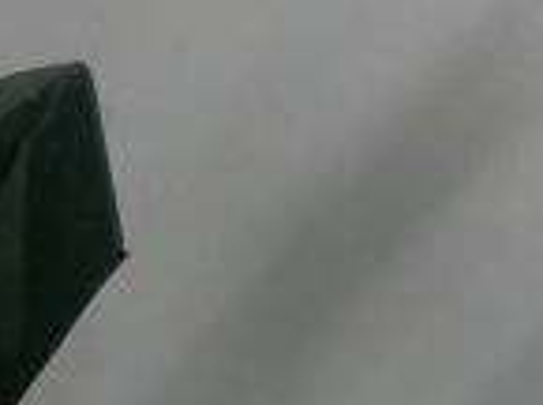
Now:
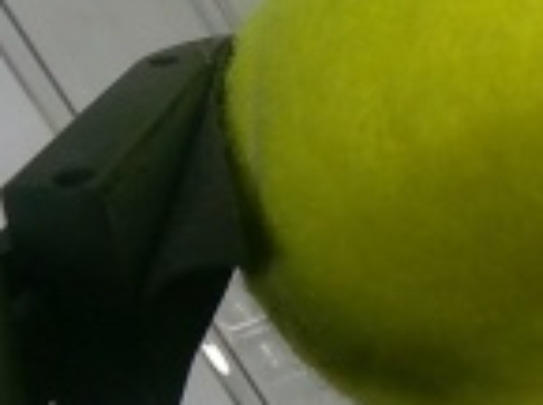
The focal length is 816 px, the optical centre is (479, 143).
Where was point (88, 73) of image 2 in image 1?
out of view
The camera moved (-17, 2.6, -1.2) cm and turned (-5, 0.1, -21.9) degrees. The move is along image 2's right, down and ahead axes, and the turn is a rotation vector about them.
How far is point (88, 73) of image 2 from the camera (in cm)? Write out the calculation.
In image 1: out of view, so can't triangulate
Depth by eye ≈ 17.2 cm
